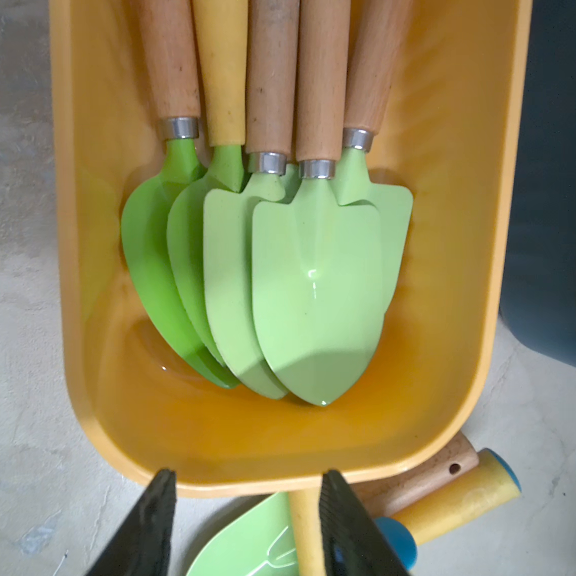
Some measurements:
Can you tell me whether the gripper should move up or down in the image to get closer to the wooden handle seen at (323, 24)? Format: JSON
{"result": "up"}
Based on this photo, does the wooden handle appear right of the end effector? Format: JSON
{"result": true}
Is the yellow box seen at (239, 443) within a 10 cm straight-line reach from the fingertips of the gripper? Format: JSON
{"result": true}
